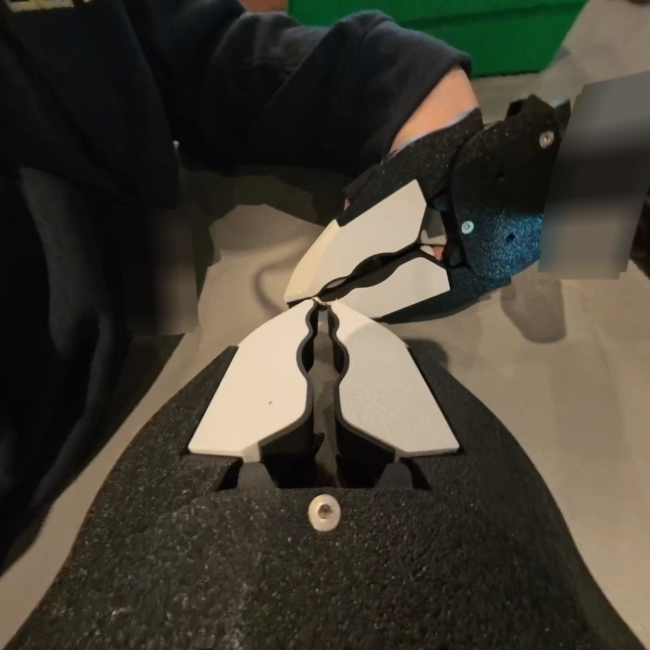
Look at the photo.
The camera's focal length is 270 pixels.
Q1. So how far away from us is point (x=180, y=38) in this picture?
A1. ~0.187 m.

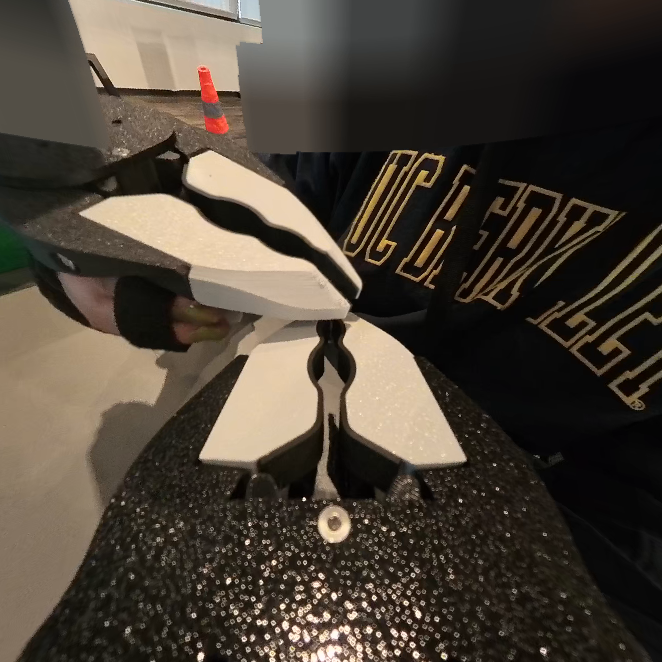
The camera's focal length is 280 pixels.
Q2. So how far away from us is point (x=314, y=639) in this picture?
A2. ~0.038 m.

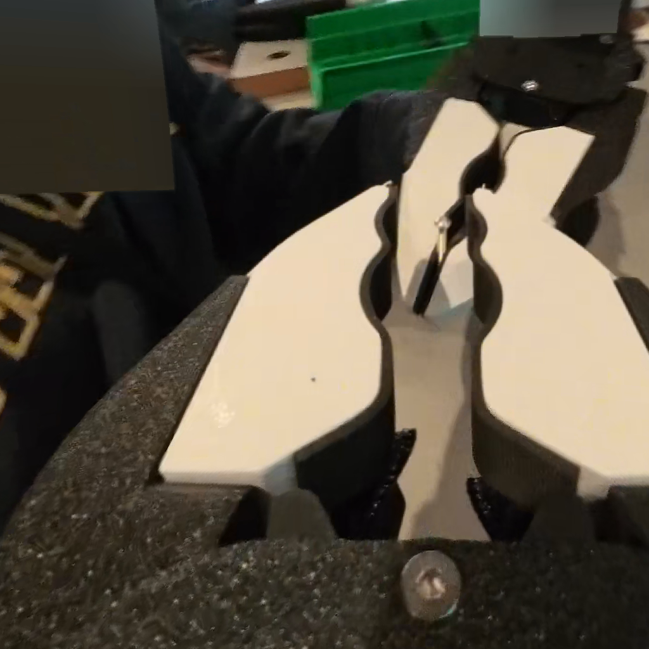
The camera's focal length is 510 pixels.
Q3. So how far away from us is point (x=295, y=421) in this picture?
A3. ~0.074 m.

